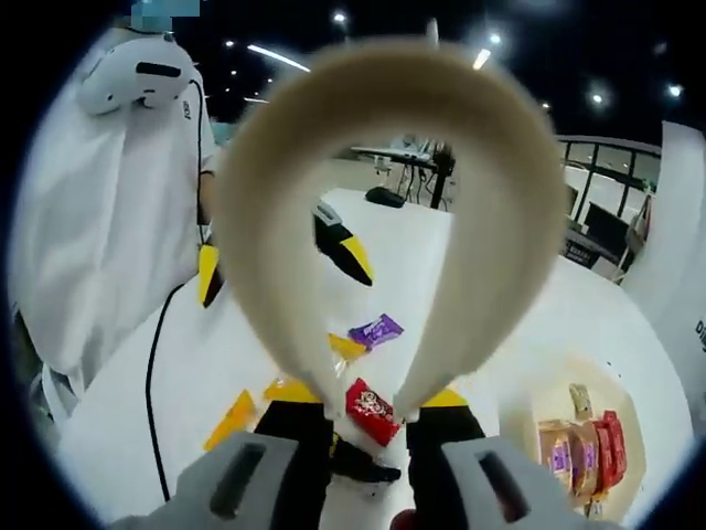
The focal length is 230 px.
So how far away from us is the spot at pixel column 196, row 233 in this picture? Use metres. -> That's 0.28 metres.
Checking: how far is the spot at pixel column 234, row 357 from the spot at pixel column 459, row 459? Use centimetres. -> Roughly 17 centimetres.
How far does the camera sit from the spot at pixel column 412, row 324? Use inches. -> 9 inches.
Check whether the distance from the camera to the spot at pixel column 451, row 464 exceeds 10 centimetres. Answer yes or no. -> No
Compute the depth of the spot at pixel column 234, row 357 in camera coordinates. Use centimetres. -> That's 15 centimetres.
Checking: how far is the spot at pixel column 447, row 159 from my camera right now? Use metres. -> About 0.79 metres from the camera.
